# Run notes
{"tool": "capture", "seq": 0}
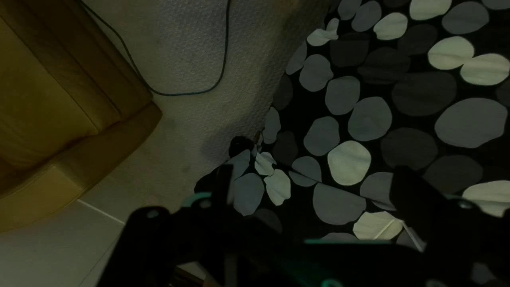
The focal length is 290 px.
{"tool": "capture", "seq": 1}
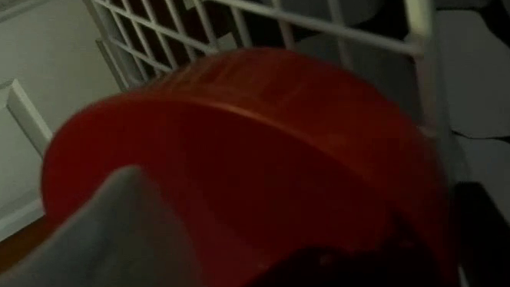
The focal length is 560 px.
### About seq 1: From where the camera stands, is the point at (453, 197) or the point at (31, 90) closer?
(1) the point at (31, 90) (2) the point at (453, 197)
(2)

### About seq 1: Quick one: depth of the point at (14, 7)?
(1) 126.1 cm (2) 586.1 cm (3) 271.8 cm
(1)

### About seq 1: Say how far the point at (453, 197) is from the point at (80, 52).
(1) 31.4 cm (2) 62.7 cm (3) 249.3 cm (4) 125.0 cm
(4)

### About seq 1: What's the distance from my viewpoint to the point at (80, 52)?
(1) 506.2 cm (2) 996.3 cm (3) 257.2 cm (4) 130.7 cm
(4)

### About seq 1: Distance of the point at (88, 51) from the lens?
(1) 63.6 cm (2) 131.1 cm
(2)

